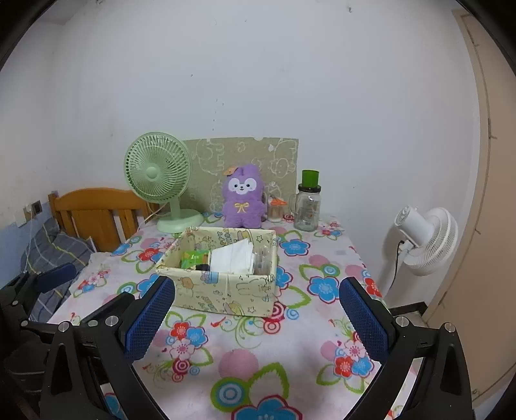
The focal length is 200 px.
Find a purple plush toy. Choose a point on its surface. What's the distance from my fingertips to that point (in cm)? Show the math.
Where the fingertips would meet: at (258, 276), depth ≈ 12.9 cm
Purple plush toy: at (244, 209), depth ≈ 61.3 cm
Ahead = object depth − fingertip depth = 61.3 − 12.9 = 48.4 cm
Right of the fingertips ≈ -3.8 cm
Down from the fingertips ≈ -7.4 cm
Total distance = √(ahead² + right² + down²) = √(48.4² + (-3.8)² + (-7.4)²) = 49.1 cm
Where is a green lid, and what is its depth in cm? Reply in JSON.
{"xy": [309, 177], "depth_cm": 56.3}
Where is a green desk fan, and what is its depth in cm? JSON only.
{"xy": [156, 162], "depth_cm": 48.0}
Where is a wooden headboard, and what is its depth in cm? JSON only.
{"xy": [88, 209], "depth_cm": 77.4}
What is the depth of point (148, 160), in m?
0.47
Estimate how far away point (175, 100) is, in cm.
60.1
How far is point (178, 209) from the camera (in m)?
0.65
